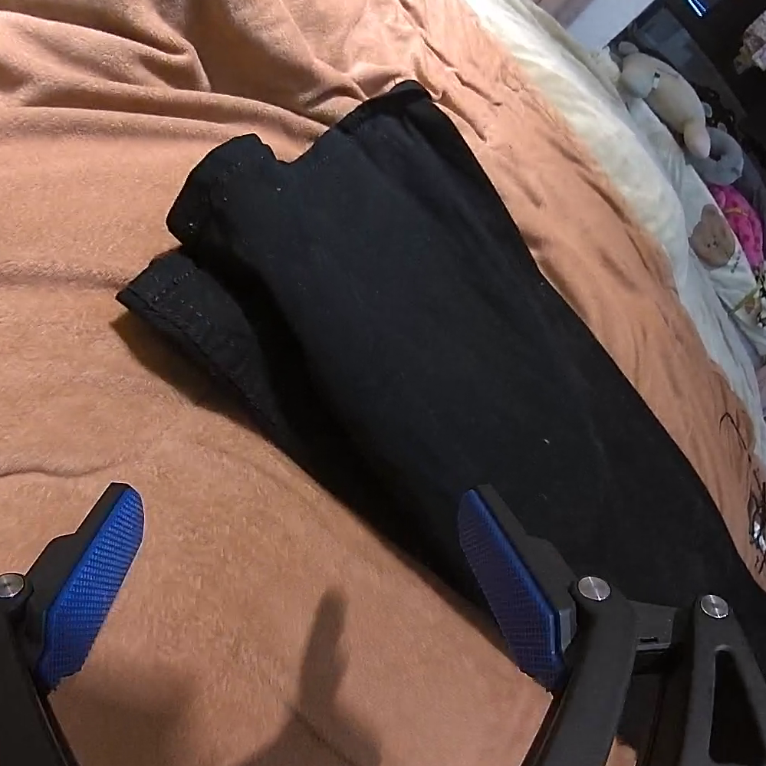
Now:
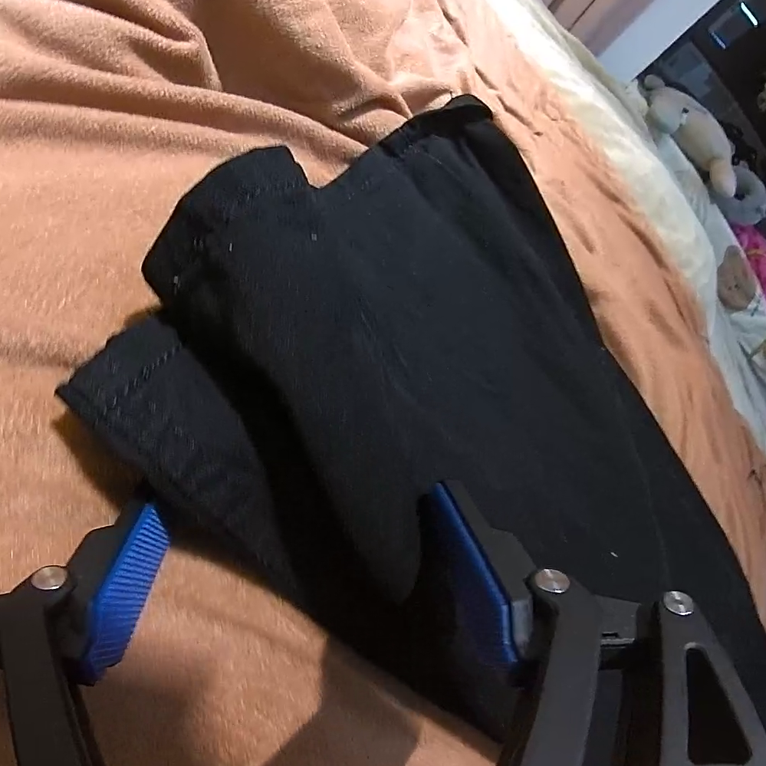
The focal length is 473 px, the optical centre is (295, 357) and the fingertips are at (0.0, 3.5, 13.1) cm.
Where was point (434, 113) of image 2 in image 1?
[381, 97]
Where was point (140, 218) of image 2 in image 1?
[159, 189]
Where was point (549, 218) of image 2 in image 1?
[485, 178]
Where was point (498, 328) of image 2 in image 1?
[431, 261]
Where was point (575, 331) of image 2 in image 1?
[503, 264]
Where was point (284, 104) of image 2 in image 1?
[261, 98]
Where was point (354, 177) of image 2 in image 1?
[317, 152]
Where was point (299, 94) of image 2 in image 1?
[272, 89]
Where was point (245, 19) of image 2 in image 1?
[226, 34]
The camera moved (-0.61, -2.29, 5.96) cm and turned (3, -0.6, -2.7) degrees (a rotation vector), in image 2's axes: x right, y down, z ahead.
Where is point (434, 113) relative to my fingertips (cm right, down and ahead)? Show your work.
Same point in image 1: (381, 97)
Lens distortion: too large to triangulate
Estimated depth ~ 20.4 cm
Right of the camera ~ 6.9 cm
Down from the camera ~ -12.1 cm
Offset = (right, down, depth) - fingertips = (6.9, -12.1, 20.4) - (0.0, 3.5, 13.1) = (6.9, -15.6, 7.3) cm
Between the fingers? no
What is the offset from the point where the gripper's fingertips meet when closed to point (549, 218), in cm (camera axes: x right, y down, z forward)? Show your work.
Same point in image 1: (485, 178)
Lens distortion: too large to triangulate
Estimated depth ~ 21.7 cm
Right of the camera ~ 13.5 cm
Down from the camera ~ -7.4 cm
Offset = (right, down, depth) - fingertips = (13.5, -7.4, 21.7) - (0.0, 3.5, 13.1) = (13.5, -10.9, 8.6) cm
Between the fingers? no
